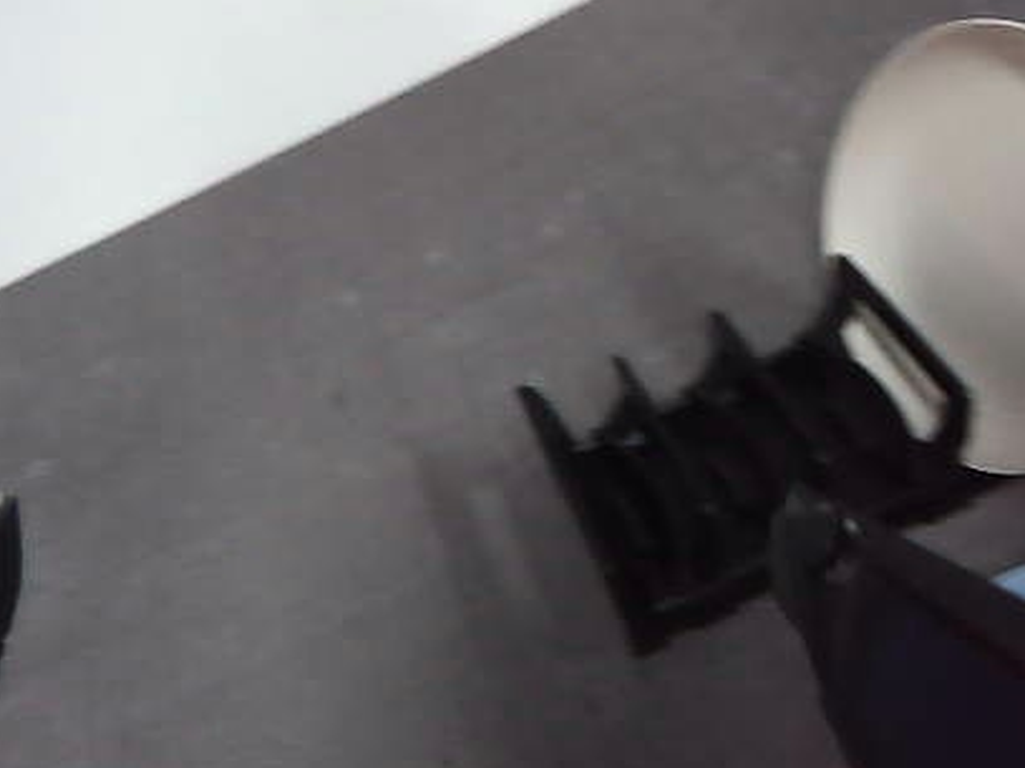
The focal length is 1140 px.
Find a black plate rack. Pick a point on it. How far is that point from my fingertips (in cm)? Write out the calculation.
Where the fingertips would meet: at (401, 529), depth ≈ 13.3 cm
Black plate rack: at (676, 487), depth ≈ 57.8 cm
Forward = object depth - fingertip depth = 57.8 - 13.3 = 44.5 cm
Right of the fingertips ≈ 13.9 cm
Down from the fingertips ≈ 6.9 cm
Distance = sqrt(forward^2 + right^2 + down^2) = sqrt(44.5^2 + 13.9^2 + 6.9^2) = 47.1 cm
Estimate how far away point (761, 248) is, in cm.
68.7
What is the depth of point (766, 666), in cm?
52.7
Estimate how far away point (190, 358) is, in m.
0.80
